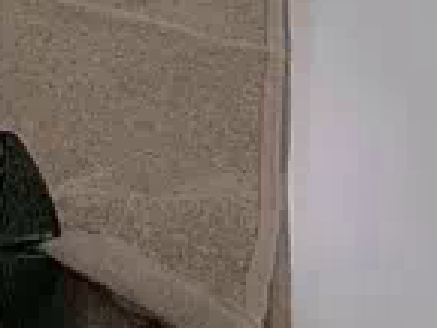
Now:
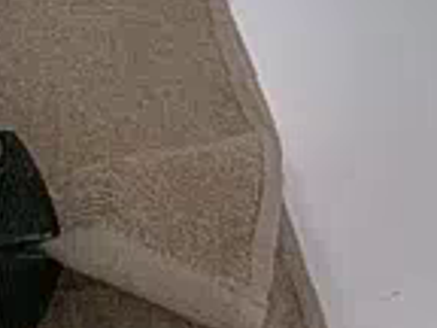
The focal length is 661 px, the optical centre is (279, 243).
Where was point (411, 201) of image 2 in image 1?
out of view
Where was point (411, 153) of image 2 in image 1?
out of view
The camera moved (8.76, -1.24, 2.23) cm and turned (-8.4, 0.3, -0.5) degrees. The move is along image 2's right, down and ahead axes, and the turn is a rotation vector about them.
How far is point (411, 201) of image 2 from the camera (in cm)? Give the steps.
In image 1: out of view, so can't triangulate
Depth by eye ≈ 33.5 cm
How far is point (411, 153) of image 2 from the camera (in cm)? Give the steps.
In image 1: out of view, so can't triangulate
Depth by eye ≈ 35.4 cm
